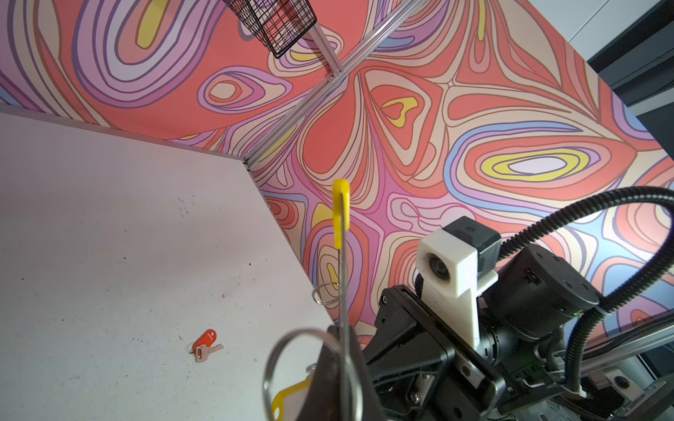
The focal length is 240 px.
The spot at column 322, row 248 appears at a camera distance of 84.3 centimetres.
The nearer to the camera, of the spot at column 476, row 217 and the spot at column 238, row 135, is the spot at column 476, row 217.
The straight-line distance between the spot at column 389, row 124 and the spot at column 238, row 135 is 50.0 centimetres.
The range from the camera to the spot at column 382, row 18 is 72.9 centimetres.
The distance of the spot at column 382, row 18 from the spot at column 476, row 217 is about 63.4 centimetres.
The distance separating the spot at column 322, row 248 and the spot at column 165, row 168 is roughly 50.4 centimetres.
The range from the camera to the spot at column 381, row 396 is 17.6 centimetres.
